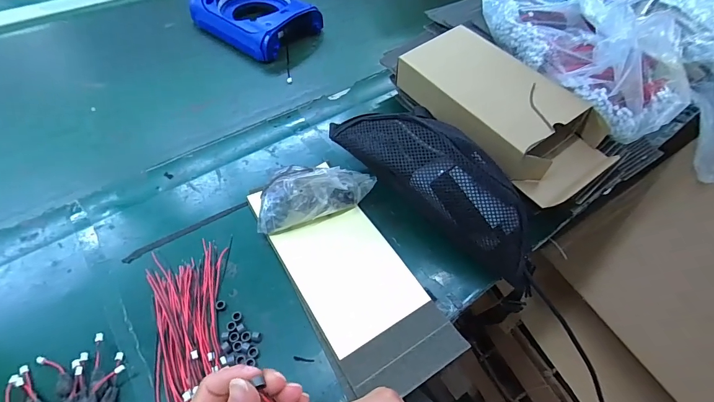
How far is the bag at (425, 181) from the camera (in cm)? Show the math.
Opposite edges: (330, 123), (529, 292)
Real span ≈ 32.5 cm
Apparent span = √((529 − 330)² + (292 − 123)²) = 261 px
Focal length ≈ 360 px
Depth = focal length × real span ÷ apparent span = 360 × 32.5 ÷ 261 = 44.8 cm
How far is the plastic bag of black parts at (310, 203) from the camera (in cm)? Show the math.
Opposite edges: (257, 217), (375, 177)
Real span ≈ 15.8 cm
Apparent span = √((375 − 257)² + (217 − 177)²) = 125 px
Depth = focal length × real span ÷ apparent span = 360 × 15.8 ÷ 125 = 45.5 cm
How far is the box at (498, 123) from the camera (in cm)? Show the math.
Opposite edges: (426, 41), (591, 181)
Real span ≈ 30.0 cm
Apparent span = √((591 − 426)² + (181 − 41)²) = 216 px
Depth = focal length × real span ÷ apparent span = 360 × 30.0 ÷ 216 = 50.0 cm
